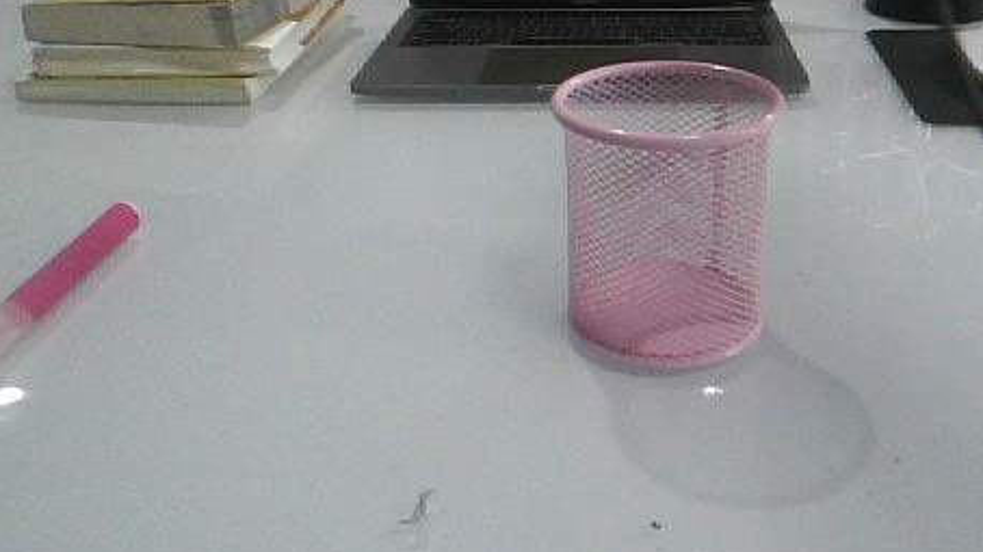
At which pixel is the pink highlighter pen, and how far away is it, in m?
(66, 269), 0.462 m
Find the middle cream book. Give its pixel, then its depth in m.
(265, 50), 0.697 m
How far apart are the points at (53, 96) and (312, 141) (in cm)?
20.4
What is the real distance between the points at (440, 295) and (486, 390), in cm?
7.8
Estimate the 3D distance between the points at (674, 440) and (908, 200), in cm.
23.6
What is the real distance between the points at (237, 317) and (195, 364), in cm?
3.7
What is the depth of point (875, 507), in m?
0.343
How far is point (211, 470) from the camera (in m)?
0.361
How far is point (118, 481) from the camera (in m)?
0.356
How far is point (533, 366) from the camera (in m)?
0.419
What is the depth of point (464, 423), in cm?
38.6
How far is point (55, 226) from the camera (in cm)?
53.0
